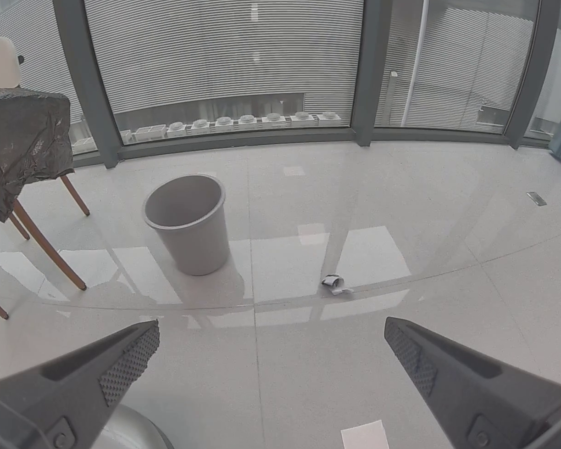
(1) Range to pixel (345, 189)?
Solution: 39in.
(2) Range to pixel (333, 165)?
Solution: 45in.
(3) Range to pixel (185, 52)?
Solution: 38in.
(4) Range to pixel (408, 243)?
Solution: 31in.
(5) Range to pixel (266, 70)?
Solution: 43in.
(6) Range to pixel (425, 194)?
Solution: 38in.
